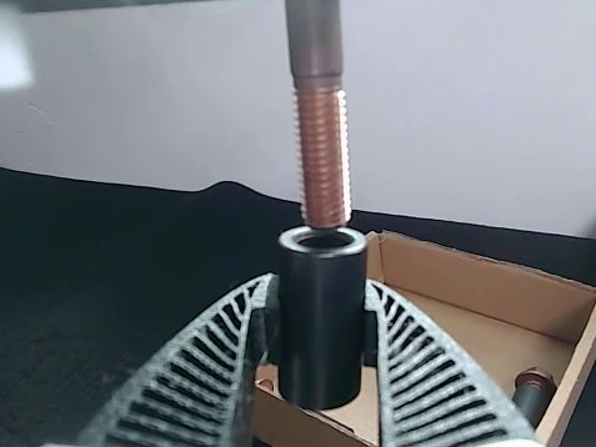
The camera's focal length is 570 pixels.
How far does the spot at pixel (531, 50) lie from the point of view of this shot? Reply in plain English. The spot at pixel (531, 50) sits 393 millimeters from the camera.
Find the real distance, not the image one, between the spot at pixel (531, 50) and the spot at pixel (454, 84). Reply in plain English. Measured point to point, the spot at pixel (531, 50) and the spot at pixel (454, 84) are 60 millimeters apart.
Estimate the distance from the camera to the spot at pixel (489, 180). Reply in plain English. In this image, the depth of the spot at pixel (489, 180) is roughly 450 millimeters.
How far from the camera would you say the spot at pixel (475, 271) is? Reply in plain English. The distance from the camera to the spot at pixel (475, 271) is 348 millimeters.
